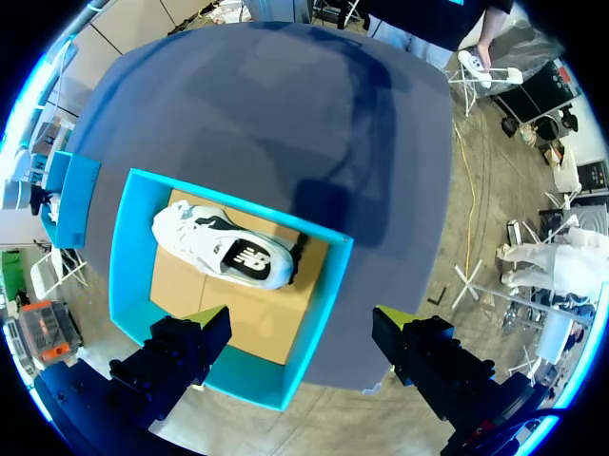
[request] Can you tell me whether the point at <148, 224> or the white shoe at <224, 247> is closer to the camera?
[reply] The white shoe at <224, 247>
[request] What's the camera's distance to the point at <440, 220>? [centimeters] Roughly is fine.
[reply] 37 cm
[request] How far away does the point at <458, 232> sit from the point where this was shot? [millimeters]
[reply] 1159 mm
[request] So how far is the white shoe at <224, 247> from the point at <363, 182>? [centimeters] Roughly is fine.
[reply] 28 cm
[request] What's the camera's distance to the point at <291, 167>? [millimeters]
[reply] 375 mm
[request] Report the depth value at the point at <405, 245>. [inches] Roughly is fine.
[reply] 15 in
